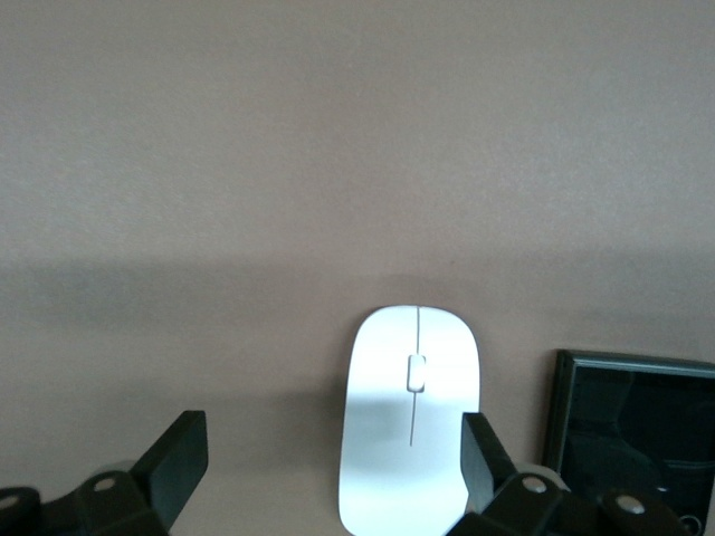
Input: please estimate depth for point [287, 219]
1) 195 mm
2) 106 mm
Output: 1)
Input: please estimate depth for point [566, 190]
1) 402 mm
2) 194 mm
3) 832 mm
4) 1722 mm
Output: 2)
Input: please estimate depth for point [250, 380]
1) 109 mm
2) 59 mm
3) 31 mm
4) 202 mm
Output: 4)
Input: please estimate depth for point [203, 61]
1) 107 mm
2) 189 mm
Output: 2)
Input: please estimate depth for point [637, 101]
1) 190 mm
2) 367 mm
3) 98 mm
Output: 1)
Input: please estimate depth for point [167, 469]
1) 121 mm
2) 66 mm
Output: 1)
